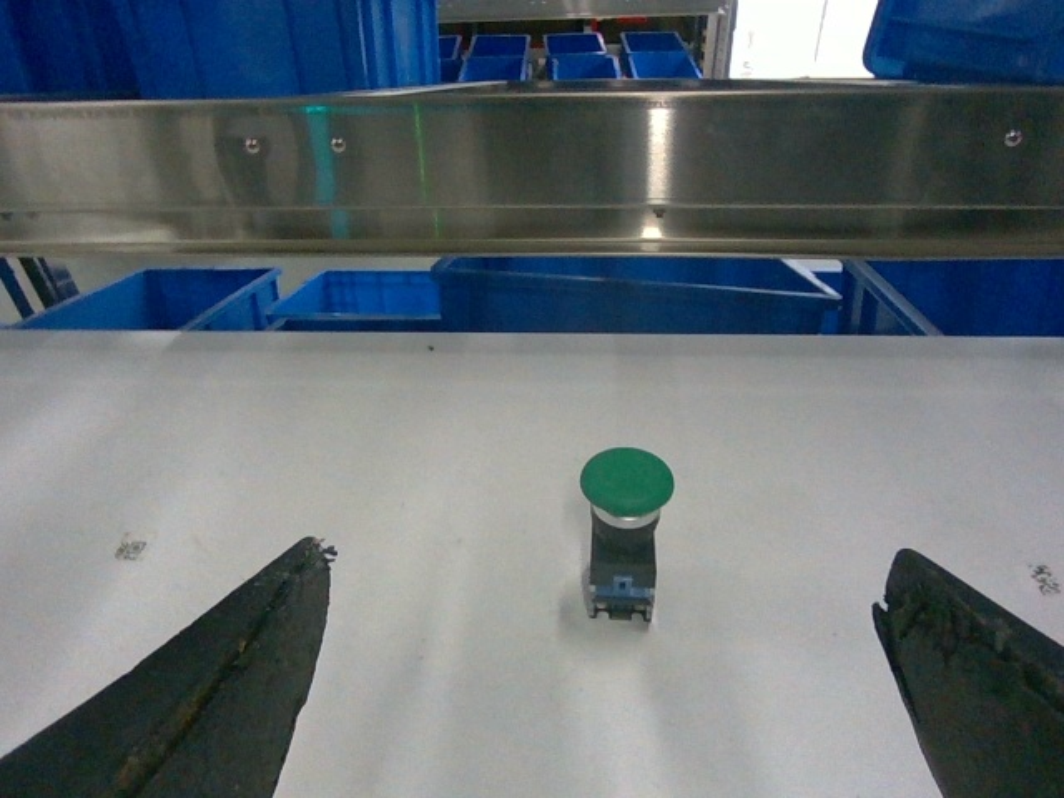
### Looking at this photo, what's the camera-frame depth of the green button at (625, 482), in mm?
277 millimetres

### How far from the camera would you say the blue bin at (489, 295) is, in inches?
30.9 inches

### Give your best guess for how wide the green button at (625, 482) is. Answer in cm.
3.9 centimetres

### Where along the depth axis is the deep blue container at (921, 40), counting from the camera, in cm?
53.3 centimetres

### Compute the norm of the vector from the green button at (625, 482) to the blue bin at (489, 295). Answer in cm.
54.3 centimetres

